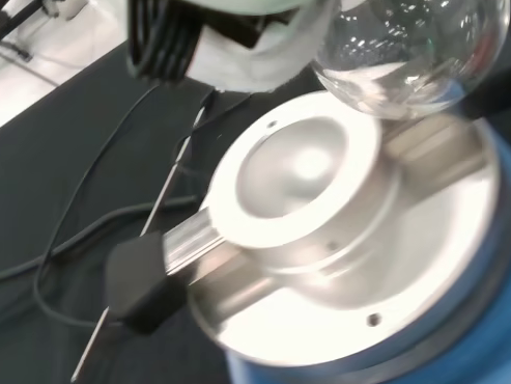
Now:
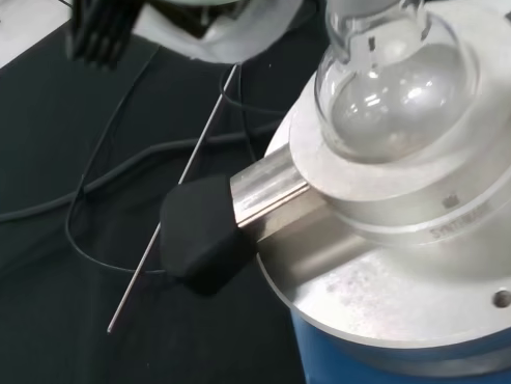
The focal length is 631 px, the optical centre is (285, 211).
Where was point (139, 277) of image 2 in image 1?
[101, 330]
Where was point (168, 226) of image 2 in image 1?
[112, 276]
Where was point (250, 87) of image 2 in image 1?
[201, 153]
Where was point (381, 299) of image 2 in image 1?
[287, 327]
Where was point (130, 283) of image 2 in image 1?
[92, 335]
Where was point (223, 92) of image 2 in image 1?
[177, 161]
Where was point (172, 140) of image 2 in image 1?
[132, 204]
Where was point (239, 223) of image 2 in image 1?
[169, 271]
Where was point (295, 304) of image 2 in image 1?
[219, 336]
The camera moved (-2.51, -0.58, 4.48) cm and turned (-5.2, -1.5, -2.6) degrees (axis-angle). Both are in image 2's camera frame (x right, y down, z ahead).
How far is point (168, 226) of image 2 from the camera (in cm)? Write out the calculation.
Same point in image 1: (112, 276)
Lens distortion: small
With the camera's turn undone = (112, 276) rotated by (5.2, 1.5, 2.6) degrees = (129, 211)
Shift in x = 129 − 168 = -39 px
Pixels from centre = 129 − 285 = -156 px
Depth = (focal length × move right − pixels from centre × move ahead) / shift = (631 × (-2.51) − (-156) × 4.48) / (-39) = (-1583.81 − (-698.88)) / (-39) = -884.93 / (-39) = 22.7 cm
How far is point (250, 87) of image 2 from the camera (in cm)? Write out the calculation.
Same point in image 1: (201, 153)
Lens distortion: small
With the camera's turn undone = (201, 153) rotated by (5.2, 1.5, 2.6) degrees = (221, 91)
Shift in x = 221 − 250 = -29 px
Pixels from centre = 221 − 285 = -64 px
Depth = (focal length × move right − pixels from centre × move ahead) / shift = (631 × (-2.51) − (-64) × 4.48) / (-29) = (-1583.81 − (-286.72)) / (-29) = -1297.09 / (-29) = 44.7 cm
